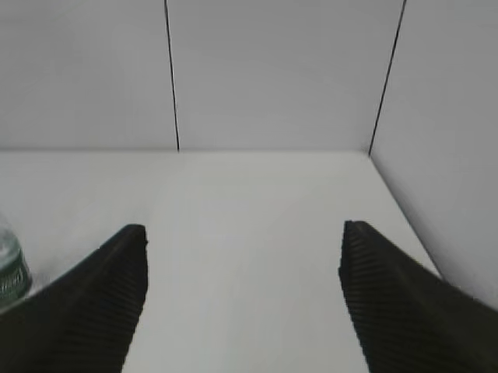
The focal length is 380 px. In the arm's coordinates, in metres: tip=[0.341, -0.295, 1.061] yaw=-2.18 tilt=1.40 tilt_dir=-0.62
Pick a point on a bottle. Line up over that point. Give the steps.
Bottle: at (10, 263)
Going straight down, the gripper lands: below the picture
Offset right in the picture ≈ -0.224 m
Offset up in the picture ≈ 0.199 m
Picture right, in the arm's axes = (cos(yaw), sin(yaw)) = (cos(-2.18), sin(-2.18)) = (-0.572, -0.820)
Picture up, in the arm's axes = (-sin(yaw), cos(yaw)) = (0.820, -0.572)
Move = offset right · picture right + offset up · picture up = -0.224 · (-0.572, -0.820) + 0.199 · (0.820, -0.572) = (0.291, 0.070) m
Target = tip + move = (0.341, -0.295) + (0.291, 0.070) = (0.632, -0.225) m
Length of the move = √(0.291² + 0.070²) = 0.299 m
Lined up before moving (within 0.02 m)? 0.299 ≥ 0.02, so no
